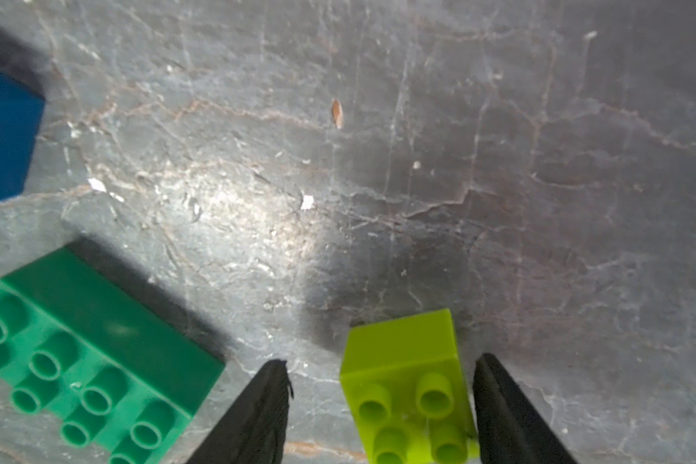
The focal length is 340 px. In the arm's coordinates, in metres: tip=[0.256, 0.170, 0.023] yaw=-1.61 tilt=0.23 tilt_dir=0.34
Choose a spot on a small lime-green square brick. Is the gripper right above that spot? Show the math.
Small lime-green square brick: pixel (404, 373)
Where the gripper would land: (379, 388)
Error right in the image ≈ 0.008 m
Error up in the image ≈ 0.011 m
Image right, in the arm's axes = (cos(yaw), sin(yaw)) = (cos(-1.61), sin(-1.61)) = (-0.039, -0.999)
Image up, in the arm's axes = (-sin(yaw), cos(yaw)) = (0.999, -0.039)
Move = error right × image right + error up × image up = 0.008 × (-0.039, -0.999) + 0.011 × (0.999, -0.039) = (0.011, -0.008) m
New position = tip + move = (0.256, 0.170) + (0.011, -0.008) = (0.267, 0.162) m
Distance to move = √(0.011² + (-0.008)²) = 0.014 m
Lined up (within 0.02 m)? 0.014 < 0.02, so yes
